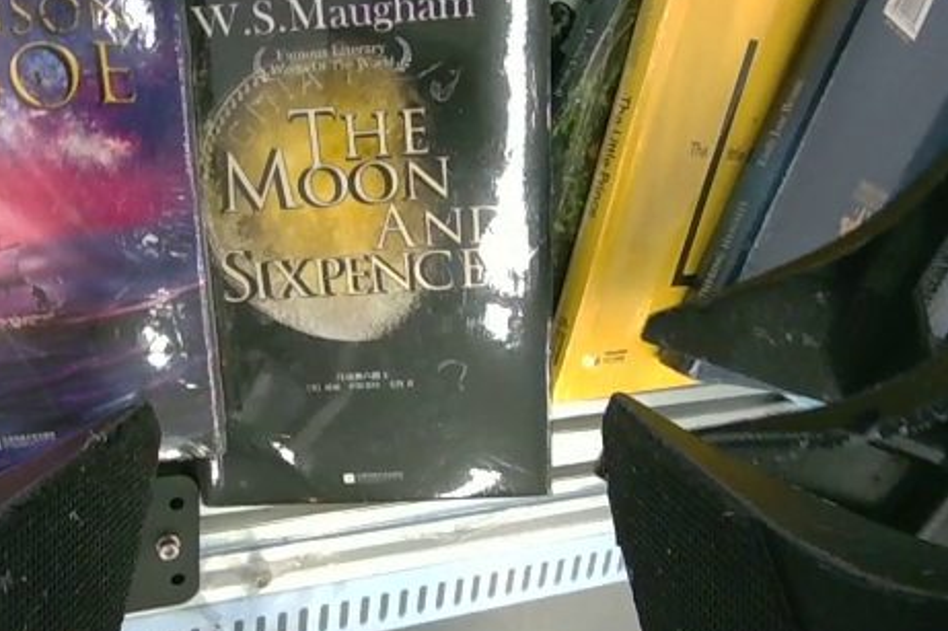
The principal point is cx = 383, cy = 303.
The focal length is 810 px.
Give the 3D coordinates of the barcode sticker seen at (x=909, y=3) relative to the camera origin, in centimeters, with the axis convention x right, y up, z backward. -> (22.7, 13.0, -34.4)
